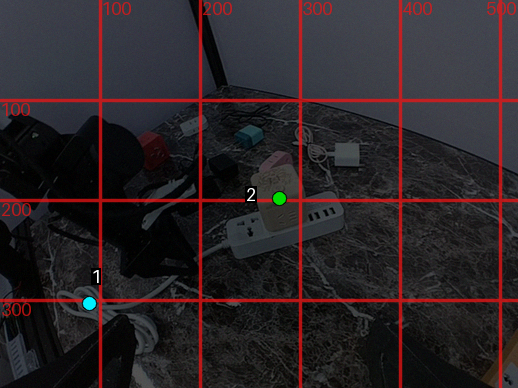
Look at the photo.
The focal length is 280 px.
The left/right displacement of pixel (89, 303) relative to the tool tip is 23 cm left.
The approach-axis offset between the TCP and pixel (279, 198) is 23 cm.
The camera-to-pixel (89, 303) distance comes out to 33 cm.
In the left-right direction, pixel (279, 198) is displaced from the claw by 3 cm right.
